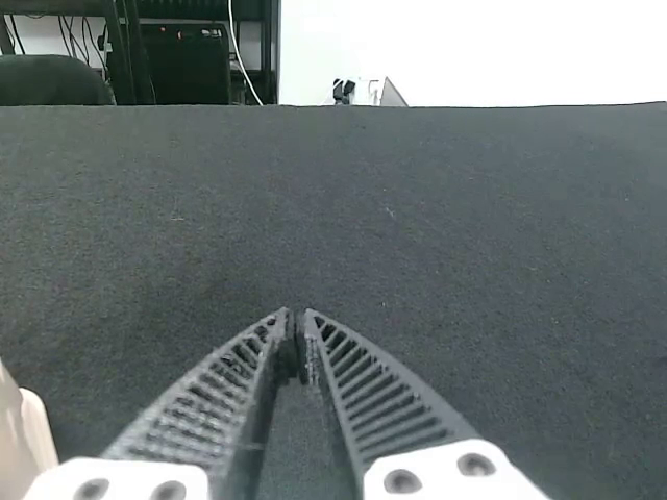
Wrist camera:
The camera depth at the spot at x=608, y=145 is 49.8 cm.
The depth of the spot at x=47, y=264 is 31.6 cm.
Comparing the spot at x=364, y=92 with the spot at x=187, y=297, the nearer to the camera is the spot at x=187, y=297.
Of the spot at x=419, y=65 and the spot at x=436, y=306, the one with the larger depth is the spot at x=419, y=65.
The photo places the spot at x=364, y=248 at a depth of 35.1 cm.
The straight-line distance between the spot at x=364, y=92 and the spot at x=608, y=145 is 125.4 cm.
